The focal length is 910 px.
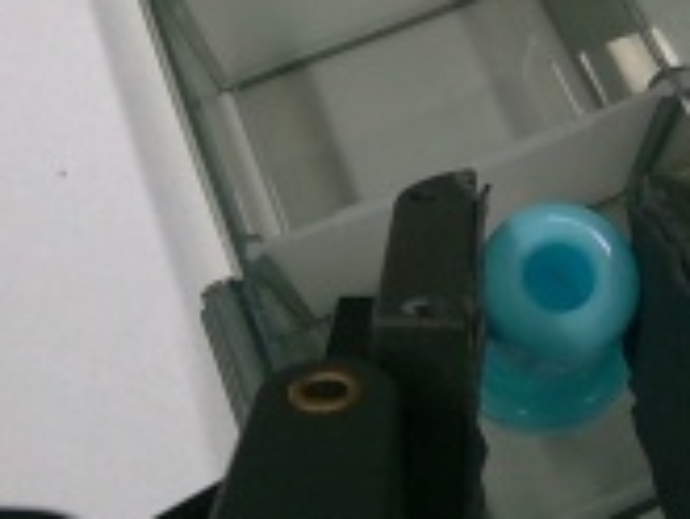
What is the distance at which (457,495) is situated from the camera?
0.241ft

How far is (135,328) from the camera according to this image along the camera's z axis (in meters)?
0.17

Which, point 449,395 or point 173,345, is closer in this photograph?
point 449,395

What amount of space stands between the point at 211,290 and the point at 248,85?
0.06 metres

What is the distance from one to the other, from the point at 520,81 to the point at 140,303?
3.13 inches

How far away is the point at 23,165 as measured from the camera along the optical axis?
0.583ft

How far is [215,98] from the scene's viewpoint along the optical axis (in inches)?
6.84

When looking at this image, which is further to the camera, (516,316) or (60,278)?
(60,278)

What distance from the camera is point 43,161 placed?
0.18 metres

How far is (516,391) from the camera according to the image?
0.317 feet

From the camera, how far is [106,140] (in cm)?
17.7

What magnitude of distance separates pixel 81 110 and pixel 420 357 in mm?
128

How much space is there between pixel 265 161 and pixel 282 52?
0.02 m

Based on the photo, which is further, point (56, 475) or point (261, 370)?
point (56, 475)

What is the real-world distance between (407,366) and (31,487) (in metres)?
0.11

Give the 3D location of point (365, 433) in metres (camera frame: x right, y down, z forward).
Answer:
(0.002, 0.012, 0.063)

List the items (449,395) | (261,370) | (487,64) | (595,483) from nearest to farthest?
(449,395) → (261,370) → (595,483) → (487,64)

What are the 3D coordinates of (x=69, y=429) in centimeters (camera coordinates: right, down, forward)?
(-4.5, 2.8, 16.2)

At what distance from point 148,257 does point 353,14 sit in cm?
5.7

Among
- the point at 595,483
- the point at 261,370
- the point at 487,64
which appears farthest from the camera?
the point at 487,64

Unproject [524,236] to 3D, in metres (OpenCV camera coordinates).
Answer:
(0.017, -0.002, 0.086)

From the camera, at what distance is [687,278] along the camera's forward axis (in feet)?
0.24

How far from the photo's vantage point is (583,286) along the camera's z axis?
8.4cm
